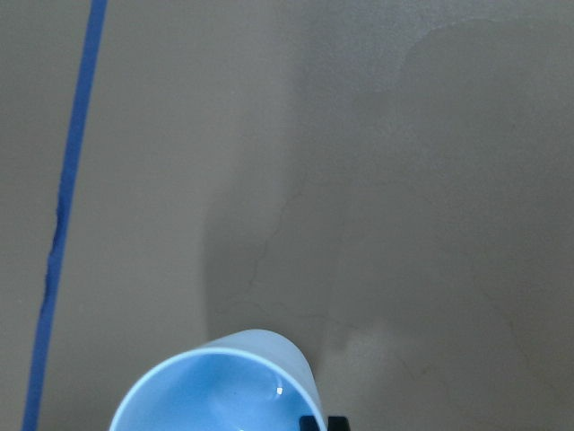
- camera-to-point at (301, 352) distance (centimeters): 22
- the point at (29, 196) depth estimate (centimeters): 25
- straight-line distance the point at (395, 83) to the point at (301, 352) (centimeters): 15
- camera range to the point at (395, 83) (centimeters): 21
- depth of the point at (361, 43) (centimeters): 21
